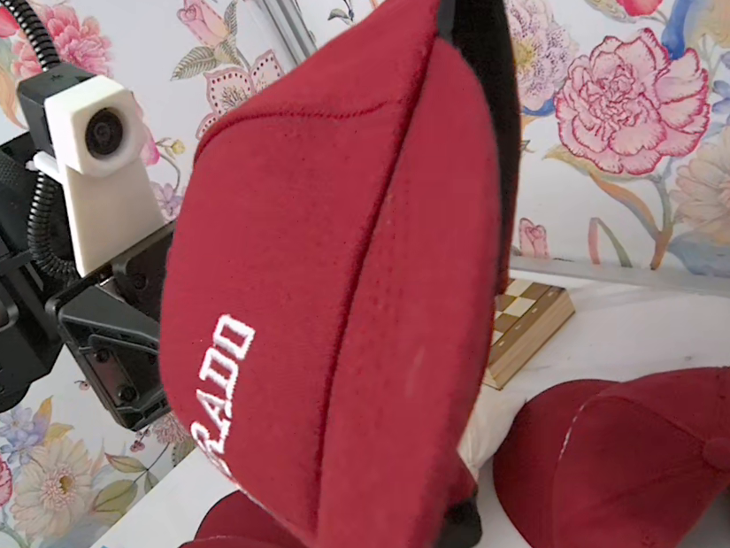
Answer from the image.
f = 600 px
Comparing the spot at (x=125, y=371) and the spot at (x=587, y=287), the smaller distance from the camera belongs to the spot at (x=125, y=371).
The camera's distance to the spot at (x=301, y=23) comes out to 35.3 in.
In camera coordinates, the spot at (x=298, y=46) has a depth of 35.9 in.
The camera sees the spot at (x=689, y=156) at a depth of 22.6 in.
Of the spot at (x=581, y=278) and the spot at (x=300, y=29), the one farther from the camera is the spot at (x=300, y=29).
The distance separating the spot at (x=300, y=29) and the spot at (x=587, y=287) is roughly 21.0 in.
